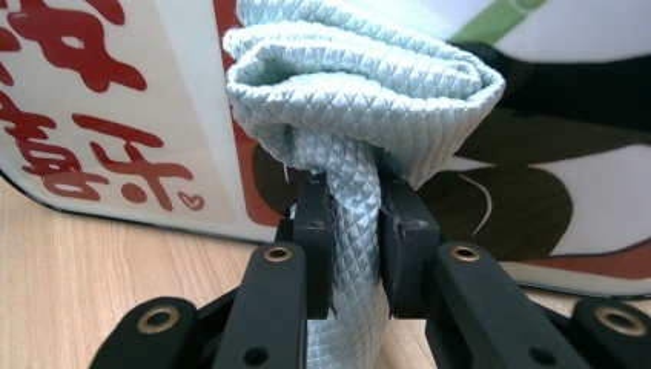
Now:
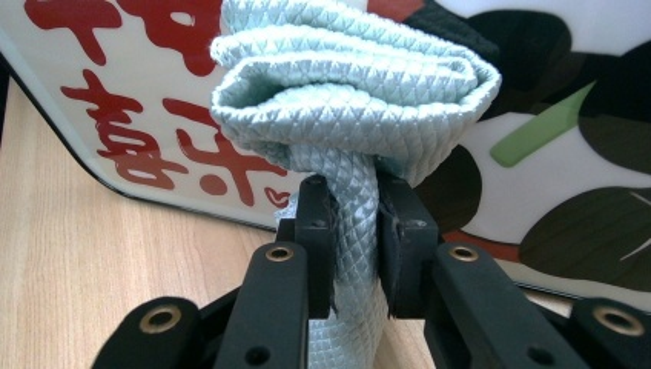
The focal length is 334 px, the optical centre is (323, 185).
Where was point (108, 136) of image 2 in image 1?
[29, 152]
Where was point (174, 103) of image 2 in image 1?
[82, 118]
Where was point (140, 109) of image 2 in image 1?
[53, 126]
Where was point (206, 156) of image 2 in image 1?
[121, 166]
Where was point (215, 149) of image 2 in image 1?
[128, 160]
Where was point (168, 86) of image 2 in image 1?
[73, 104]
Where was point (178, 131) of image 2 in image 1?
[92, 144]
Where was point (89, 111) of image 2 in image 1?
[7, 129]
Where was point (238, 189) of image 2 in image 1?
[156, 196]
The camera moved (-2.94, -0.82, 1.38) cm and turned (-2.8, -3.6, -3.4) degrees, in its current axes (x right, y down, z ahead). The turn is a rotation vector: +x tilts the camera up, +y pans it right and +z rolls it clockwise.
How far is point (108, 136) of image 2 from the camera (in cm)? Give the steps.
Match in image 1: (29, 152)
Lens distortion: small
Without the rotation = (29, 152) rotated by (2.8, 3.6, 3.4) degrees = (65, 121)
Shift in x = 65 - 108 = -43 px
Pixels from centre = 65 - 323 = -258 px
Depth = (focal length · move right - pixels from centre · move ahead) / shift = (334 · (-2.94) - (-258) · 1.38) / (-43) = (-981.96 - (-356.04)) / (-43) = -625.92 / (-43) = 14.6 cm
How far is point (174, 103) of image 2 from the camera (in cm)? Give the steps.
Match in image 1: (82, 118)
Lens distortion: small
Without the rotation = (82, 118) rotated by (2.8, 3.6, 3.4) degrees = (115, 91)
Shift in x = 115 - 174 = -59 px
Pixels from centre = 115 - 323 = -208 px
Depth = (focal length · move right - pixels from centre · move ahead) / shift = (334 · (-2.94) - (-208) · 1.38) / (-59) = (-981.96 - (-287.04)) / (-59) = -694.92 / (-59) = 11.8 cm
